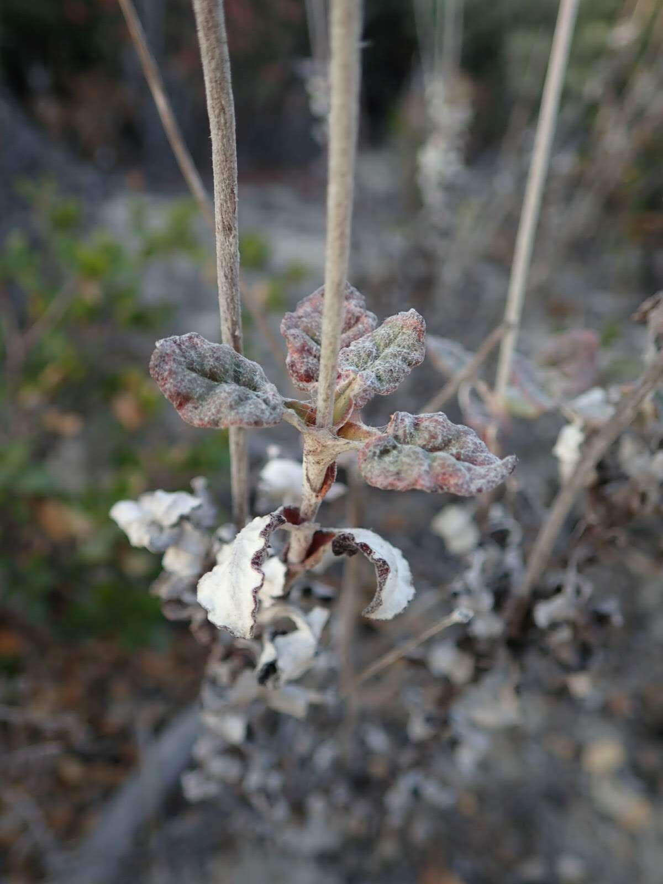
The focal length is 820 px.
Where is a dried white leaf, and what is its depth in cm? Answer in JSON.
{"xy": [238, 577], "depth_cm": 10.3}
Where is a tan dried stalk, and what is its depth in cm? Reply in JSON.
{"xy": [409, 646], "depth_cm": 14.7}
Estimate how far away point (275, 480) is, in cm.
13.6
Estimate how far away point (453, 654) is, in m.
0.170
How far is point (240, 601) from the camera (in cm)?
10.2
